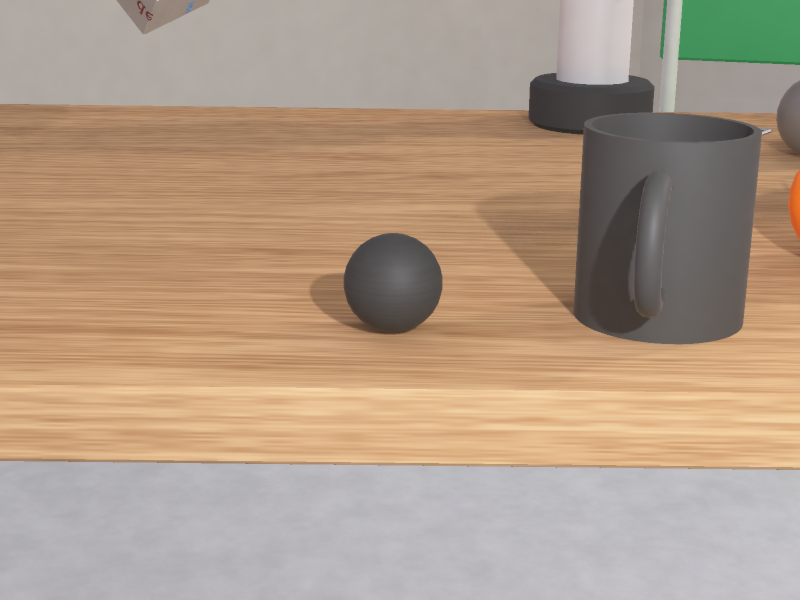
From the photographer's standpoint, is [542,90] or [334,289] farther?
[542,90]

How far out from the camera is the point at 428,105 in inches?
178.60

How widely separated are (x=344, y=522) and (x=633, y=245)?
1409 mm

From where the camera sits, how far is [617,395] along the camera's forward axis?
45.6 centimetres

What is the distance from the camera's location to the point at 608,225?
503 mm

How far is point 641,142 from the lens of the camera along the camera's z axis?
0.486 metres

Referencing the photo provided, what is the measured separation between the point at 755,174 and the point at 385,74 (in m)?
3.984

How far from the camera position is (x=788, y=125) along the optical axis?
84.9 cm

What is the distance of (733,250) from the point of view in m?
0.502

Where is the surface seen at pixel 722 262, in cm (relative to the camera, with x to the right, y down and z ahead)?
(12.6, -1.5, 50.0)

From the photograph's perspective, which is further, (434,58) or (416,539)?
(434,58)

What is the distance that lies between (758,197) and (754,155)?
10.53 inches

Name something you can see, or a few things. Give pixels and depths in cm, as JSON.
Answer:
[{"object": "ball", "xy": [393, 282], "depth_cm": 49.2}]

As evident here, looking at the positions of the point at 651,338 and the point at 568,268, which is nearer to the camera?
the point at 651,338

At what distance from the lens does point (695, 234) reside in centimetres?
49.2

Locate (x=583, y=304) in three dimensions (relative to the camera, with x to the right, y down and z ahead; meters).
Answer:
(0.076, 0.002, 0.525)

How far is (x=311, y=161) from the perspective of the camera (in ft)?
2.753

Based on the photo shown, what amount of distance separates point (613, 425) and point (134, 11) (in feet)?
0.913
